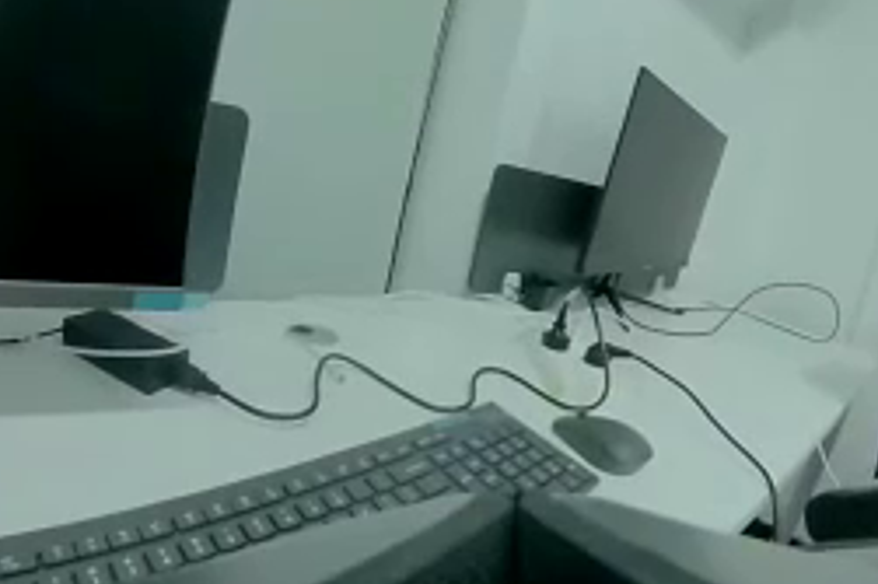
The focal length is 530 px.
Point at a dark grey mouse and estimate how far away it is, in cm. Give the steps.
Position in the image: (599, 445)
Edge pixels: (558, 420), (646, 463)
Apparent size = sqrt((646 - 558)^2 + (463 - 420)^2) = 98 px
True size: about 9.9 cm
Distance from the camera = focal length * true size / apparent size = 530 * 9.9 / 98 = 53.5 cm
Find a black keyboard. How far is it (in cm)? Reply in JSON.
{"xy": [274, 519], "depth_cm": 27.8}
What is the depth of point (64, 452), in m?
0.291
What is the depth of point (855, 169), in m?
1.384
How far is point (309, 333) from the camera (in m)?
0.619
